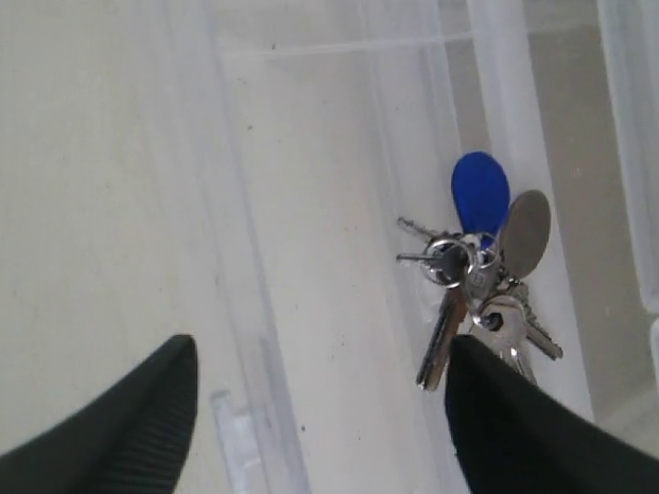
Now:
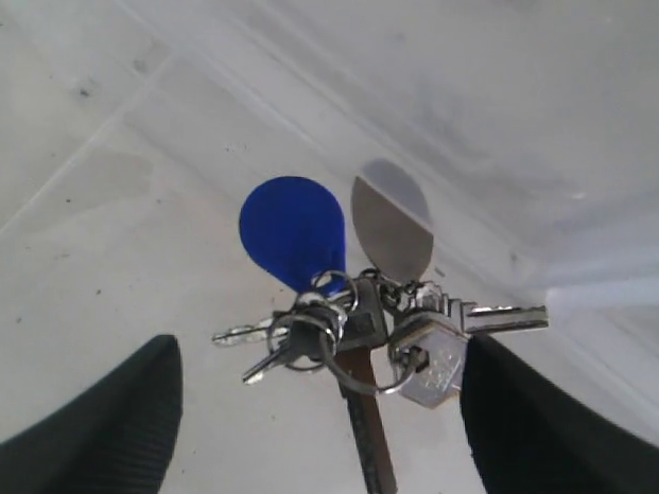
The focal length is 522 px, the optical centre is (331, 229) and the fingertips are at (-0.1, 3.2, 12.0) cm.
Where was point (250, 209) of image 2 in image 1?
[464, 166]
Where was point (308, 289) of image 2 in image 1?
[472, 233]
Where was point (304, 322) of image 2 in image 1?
[461, 250]
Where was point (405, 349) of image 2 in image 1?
[491, 312]
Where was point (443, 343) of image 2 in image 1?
[515, 324]
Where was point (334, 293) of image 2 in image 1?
[482, 248]
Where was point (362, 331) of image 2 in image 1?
[473, 284]
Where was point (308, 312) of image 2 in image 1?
[468, 246]
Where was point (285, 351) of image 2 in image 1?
[435, 259]
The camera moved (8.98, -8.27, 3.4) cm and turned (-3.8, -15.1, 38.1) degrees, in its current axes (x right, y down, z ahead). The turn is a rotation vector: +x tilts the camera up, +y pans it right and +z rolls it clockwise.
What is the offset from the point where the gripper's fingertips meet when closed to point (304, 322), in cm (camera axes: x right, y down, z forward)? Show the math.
Same point in image 1: (461, 250)
Lens distortion: small
Corrected for the turn = (461, 250) rotated by (3.8, 15.1, -38.1) degrees = (583, 76)
Disparity in x = 583 − 304 = 279 px
Pixels from centre = 583 − 331 = 252 px
Depth = (focal length × move right − pixels from centre × move ahead) / disparity = (522 × 8.98 − 252 × 3.4) / 279 = (4687.56 − 856.8) / 279 = 3830.76 / 279 = 13.7 cm
Right of the camera = (x − centre x) × depth / focal length = (304 − 331) × 13.7 / 522 = -0.7 cm
Down from the camera = (y − centre y) × depth / focal length = (322 − 229) × 13.7 / 522 = 2.4 cm
From the fingertips = (right, down, depth) − fingertips = (-0.7, 2.4, 13.7) − (-0.1, 3.2, 12.0) = (-0.6, -0.8, 1.7) cm
Is that point where the fingertips would close? no
